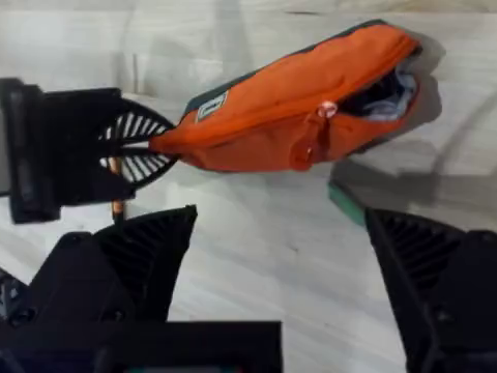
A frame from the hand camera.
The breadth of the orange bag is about 80 mm.
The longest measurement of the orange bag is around 192 mm.
